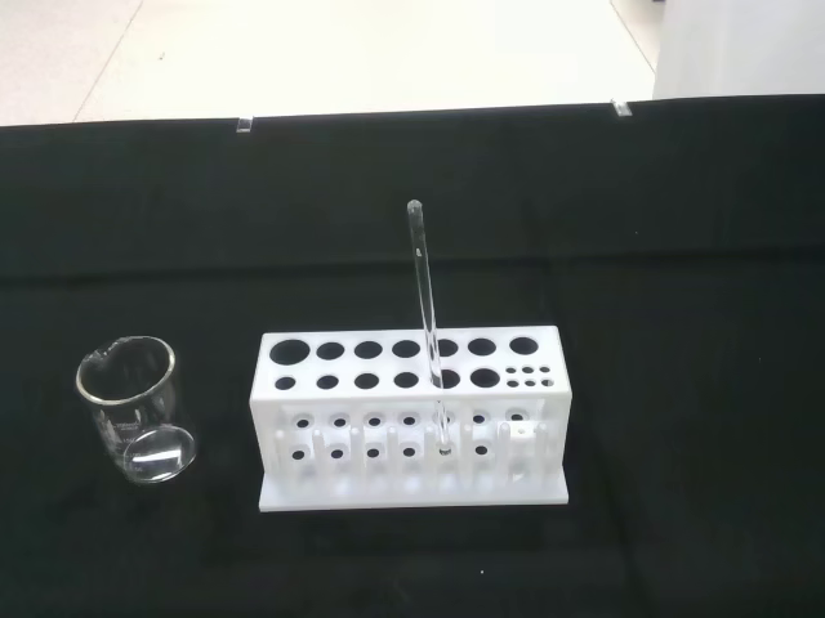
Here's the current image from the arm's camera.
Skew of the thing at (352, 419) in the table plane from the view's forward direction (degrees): 89
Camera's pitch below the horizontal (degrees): 41
